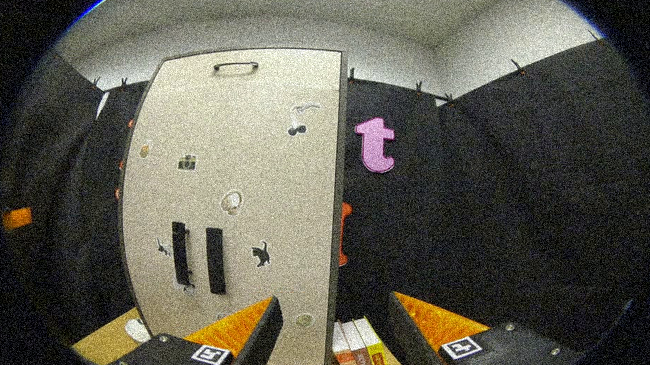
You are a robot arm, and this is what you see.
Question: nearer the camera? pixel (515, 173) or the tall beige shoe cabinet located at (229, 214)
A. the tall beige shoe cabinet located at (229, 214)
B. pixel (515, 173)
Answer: A

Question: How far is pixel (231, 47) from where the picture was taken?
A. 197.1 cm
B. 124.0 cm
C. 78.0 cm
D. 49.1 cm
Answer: D

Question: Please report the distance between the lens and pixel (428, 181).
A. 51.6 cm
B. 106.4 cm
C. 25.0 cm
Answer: B

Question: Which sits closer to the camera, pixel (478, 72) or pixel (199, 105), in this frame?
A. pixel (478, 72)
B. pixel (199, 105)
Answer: B

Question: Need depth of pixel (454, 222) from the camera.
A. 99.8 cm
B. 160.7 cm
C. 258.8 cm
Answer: A

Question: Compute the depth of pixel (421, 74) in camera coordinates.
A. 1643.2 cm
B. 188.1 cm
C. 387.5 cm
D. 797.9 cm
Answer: B

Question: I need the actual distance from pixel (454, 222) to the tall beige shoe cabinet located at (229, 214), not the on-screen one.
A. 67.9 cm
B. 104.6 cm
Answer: B

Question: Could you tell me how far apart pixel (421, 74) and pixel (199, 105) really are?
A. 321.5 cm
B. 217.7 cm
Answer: B

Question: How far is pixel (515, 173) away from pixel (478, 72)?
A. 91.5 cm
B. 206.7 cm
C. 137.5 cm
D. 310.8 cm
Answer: C

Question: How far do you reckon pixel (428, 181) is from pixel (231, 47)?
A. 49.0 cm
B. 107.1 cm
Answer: B

